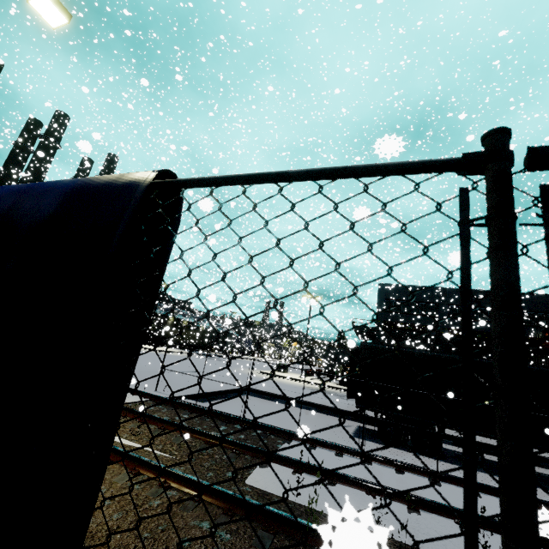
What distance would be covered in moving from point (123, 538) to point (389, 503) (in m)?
4.22

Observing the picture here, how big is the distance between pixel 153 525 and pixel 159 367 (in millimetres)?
19906

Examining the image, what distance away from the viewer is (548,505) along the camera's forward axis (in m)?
6.12

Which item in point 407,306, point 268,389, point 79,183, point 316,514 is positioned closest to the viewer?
point 79,183

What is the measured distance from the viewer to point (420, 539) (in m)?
4.40

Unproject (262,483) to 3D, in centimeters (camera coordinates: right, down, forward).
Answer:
(-22, 404, 531)

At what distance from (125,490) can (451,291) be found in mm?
43207

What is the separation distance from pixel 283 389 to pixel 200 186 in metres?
19.9

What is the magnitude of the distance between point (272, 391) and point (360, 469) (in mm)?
11205

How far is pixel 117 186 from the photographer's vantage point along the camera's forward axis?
113 cm

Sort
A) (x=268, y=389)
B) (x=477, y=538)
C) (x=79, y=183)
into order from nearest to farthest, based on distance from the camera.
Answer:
(x=477, y=538), (x=79, y=183), (x=268, y=389)

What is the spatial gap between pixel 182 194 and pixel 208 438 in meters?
7.22

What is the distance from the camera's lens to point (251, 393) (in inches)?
722

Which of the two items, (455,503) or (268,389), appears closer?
(455,503)

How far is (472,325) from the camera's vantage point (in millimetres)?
683

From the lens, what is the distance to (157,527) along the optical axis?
3.52 meters

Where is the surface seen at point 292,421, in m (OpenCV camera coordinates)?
(0.80, 6.68, 12.46)

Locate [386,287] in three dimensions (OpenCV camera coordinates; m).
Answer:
(15.33, 1.82, 37.59)

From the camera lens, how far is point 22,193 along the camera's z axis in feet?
4.53

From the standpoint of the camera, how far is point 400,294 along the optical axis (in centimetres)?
4016

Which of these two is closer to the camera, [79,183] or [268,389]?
[79,183]

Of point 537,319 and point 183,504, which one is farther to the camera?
point 537,319

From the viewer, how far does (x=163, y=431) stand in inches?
276
